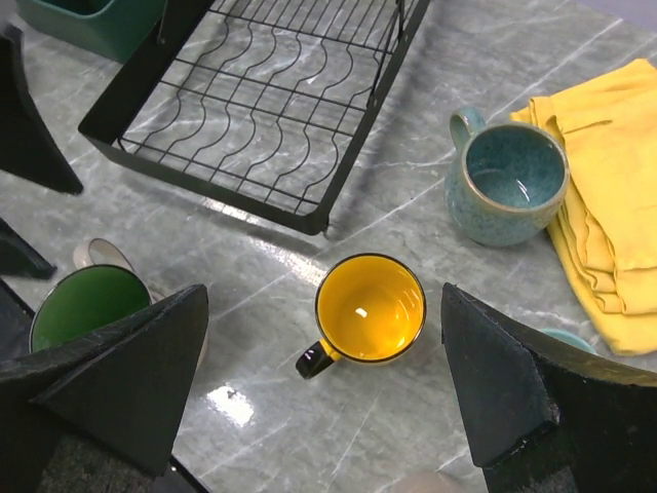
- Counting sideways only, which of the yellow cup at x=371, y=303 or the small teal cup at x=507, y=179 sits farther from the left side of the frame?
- The small teal cup
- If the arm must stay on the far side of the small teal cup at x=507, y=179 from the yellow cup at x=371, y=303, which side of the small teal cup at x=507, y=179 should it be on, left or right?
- Right
